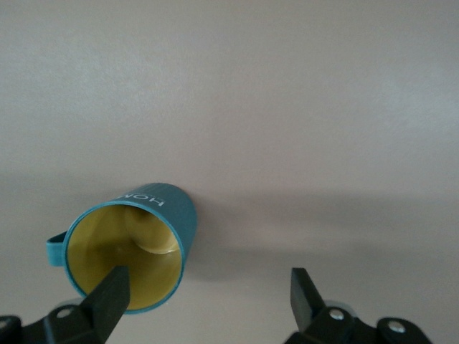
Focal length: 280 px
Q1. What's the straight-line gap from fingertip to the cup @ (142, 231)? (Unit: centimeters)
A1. 14.3 cm.

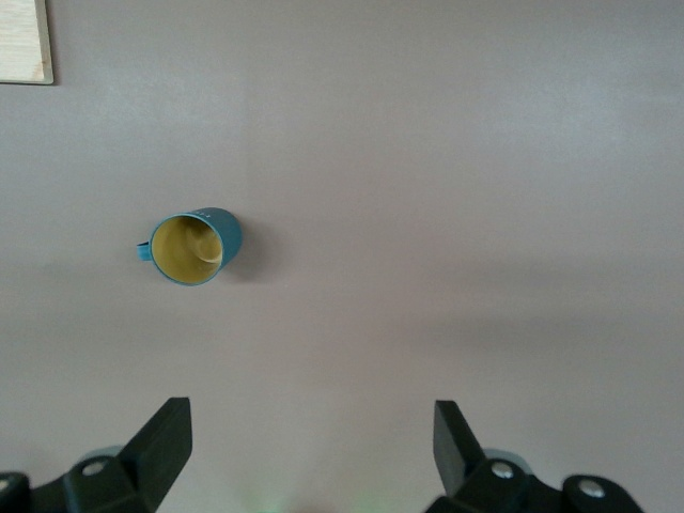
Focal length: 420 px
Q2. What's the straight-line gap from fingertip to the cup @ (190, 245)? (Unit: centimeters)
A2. 43.3 cm.

